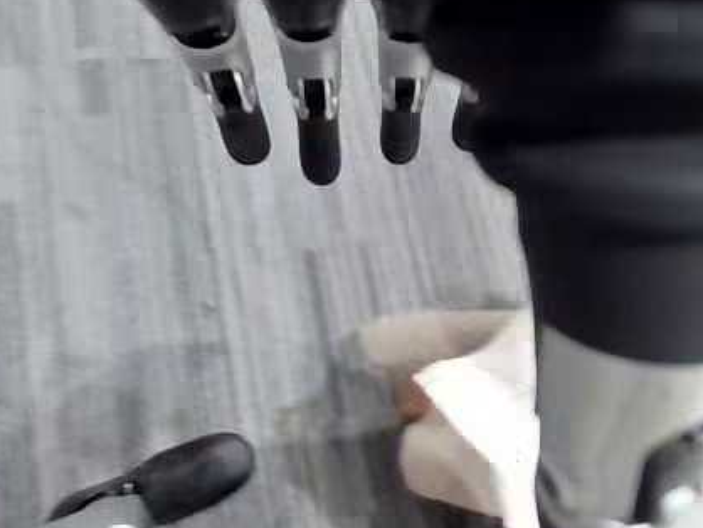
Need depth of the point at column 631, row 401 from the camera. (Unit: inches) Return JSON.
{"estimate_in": 2.9}

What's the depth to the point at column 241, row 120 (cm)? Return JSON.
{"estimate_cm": 15.6}

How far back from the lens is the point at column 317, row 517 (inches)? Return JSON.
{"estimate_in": 22.8}

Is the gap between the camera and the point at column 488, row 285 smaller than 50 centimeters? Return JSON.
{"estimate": false}

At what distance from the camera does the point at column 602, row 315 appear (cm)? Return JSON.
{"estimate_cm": 6.8}

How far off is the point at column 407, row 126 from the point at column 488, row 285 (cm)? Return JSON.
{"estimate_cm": 54.7}

